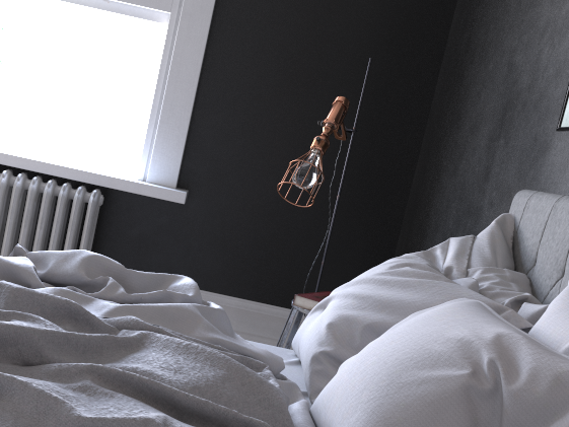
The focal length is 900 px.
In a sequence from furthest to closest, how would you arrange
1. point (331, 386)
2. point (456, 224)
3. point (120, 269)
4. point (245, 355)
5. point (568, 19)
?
point (456, 224) → point (568, 19) → point (120, 269) → point (245, 355) → point (331, 386)

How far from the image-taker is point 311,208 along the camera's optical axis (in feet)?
18.1

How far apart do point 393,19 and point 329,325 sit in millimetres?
3287

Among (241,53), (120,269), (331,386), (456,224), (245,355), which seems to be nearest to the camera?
(331,386)

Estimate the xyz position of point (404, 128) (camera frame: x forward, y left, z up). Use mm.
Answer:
(5525, -716, 509)

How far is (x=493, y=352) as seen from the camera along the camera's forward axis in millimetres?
1731

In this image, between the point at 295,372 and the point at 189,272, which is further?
the point at 189,272

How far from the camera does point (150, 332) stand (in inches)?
87.2

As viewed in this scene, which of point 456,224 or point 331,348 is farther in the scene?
point 456,224

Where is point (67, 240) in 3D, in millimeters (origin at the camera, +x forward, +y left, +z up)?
(5052, 1236, -155)

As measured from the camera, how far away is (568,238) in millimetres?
2602

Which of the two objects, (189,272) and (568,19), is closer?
(568,19)

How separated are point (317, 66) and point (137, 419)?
13.4ft

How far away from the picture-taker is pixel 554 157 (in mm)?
3337

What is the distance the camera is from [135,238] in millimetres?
5465

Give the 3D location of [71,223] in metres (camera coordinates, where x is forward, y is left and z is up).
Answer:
(5.04, 1.21, -0.06)

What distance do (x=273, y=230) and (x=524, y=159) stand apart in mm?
2155

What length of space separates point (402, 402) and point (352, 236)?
3803 millimetres

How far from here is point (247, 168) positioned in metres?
5.48

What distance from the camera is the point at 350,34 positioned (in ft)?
17.9

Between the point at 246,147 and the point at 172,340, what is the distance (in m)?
3.39

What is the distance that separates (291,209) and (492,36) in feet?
5.28

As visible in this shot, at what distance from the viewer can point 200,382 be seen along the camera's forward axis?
6.40ft
